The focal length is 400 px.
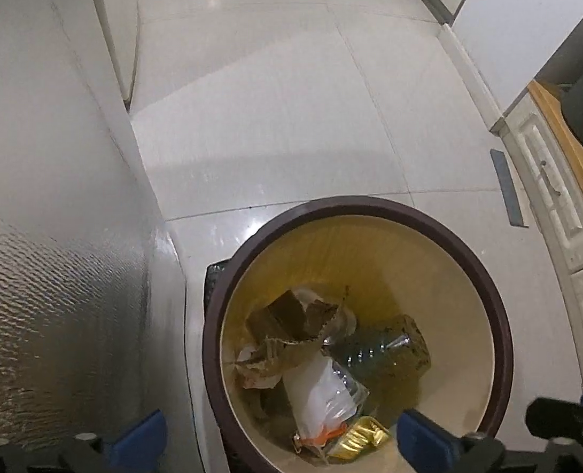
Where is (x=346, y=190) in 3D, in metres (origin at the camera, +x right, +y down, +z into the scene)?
(0.129, -0.112, 0.945)

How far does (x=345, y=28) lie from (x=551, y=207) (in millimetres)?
858

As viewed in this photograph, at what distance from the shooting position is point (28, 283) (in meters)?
0.151

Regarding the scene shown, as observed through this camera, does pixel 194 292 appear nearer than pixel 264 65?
Yes

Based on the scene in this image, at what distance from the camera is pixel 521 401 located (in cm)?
78.7

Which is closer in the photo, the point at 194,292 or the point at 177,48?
the point at 194,292

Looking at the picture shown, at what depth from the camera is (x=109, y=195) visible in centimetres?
31.6

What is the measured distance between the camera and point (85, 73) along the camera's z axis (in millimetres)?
273

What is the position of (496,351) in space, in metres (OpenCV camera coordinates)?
(0.175, 0.090, 0.296)

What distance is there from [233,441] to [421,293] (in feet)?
0.782

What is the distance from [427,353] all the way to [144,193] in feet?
1.279

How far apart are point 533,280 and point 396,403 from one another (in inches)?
29.82

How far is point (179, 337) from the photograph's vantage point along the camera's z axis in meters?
0.660

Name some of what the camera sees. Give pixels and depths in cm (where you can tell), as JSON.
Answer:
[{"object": "clear plastic bottle", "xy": [379, 355]}, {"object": "gold wrapper", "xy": [360, 438], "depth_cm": 36.8}, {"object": "white plastic bag", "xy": [317, 392], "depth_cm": 37.5}]

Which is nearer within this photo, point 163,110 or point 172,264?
point 172,264

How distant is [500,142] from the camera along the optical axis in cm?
111.0

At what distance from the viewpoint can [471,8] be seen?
3.566 ft

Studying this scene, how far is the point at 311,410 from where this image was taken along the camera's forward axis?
371mm
